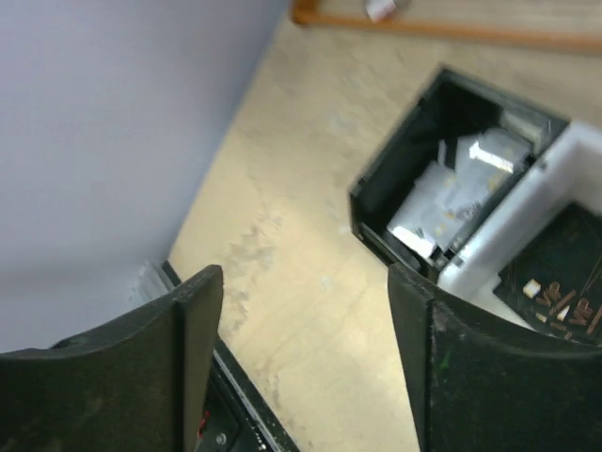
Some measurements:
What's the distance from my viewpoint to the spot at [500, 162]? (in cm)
34.0 centimeters.
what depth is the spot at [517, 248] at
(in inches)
12.3 inches.
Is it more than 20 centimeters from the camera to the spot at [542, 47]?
Yes.
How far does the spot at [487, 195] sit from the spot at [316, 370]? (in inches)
10.8 inches.
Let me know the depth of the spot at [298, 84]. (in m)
0.556 meters.
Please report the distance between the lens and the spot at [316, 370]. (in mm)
443 millimeters.
